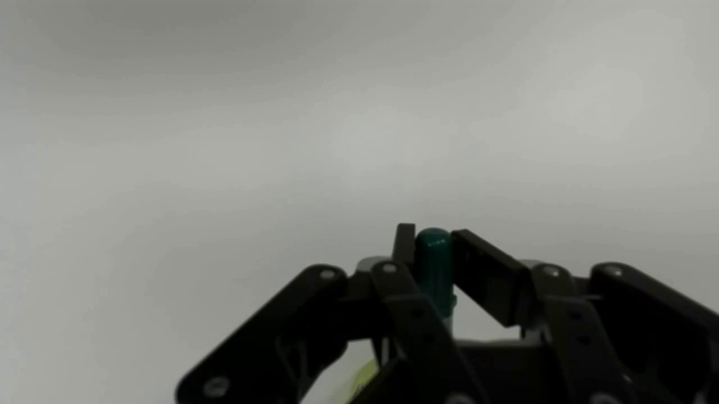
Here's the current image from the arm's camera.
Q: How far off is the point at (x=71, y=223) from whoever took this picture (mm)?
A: 300 millimeters
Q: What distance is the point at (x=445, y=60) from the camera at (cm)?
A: 34.0 centimeters
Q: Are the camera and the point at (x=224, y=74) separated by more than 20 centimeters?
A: Yes
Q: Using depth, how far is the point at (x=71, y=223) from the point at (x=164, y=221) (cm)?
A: 6.6 centimeters
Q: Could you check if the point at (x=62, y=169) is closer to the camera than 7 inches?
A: No
